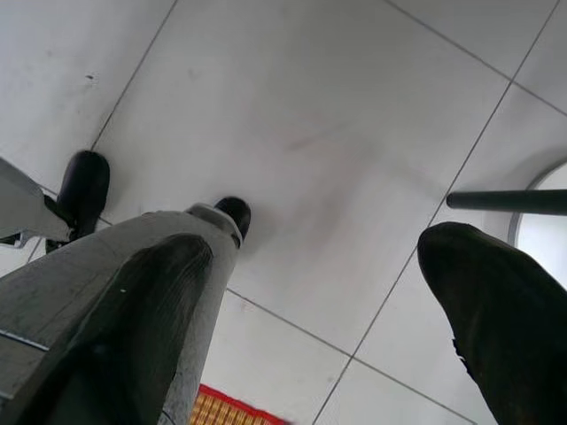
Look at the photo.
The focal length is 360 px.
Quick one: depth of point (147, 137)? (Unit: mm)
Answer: Roughly 607mm
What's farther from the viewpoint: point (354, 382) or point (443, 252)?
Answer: Point (354, 382)
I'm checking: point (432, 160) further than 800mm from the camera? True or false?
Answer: False
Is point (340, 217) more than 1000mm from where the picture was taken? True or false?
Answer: False
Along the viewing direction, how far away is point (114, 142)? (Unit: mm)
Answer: Roughly 606mm
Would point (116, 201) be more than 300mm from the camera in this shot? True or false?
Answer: True
